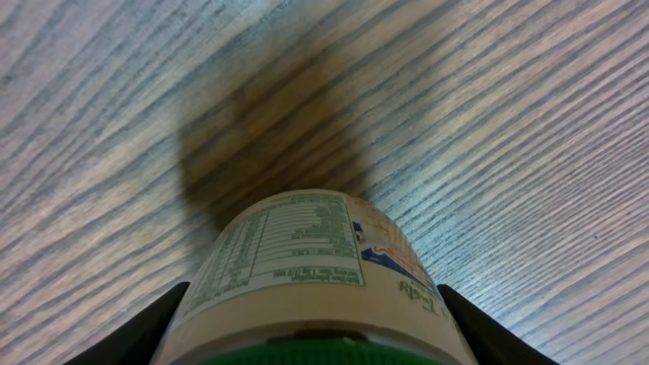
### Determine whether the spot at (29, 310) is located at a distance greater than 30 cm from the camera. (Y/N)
N

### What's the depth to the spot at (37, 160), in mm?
107

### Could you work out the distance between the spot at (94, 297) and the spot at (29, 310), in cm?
2.6

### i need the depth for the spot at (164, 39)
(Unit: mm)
97

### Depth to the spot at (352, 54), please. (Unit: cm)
10.3

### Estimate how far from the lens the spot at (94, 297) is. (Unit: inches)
5.1

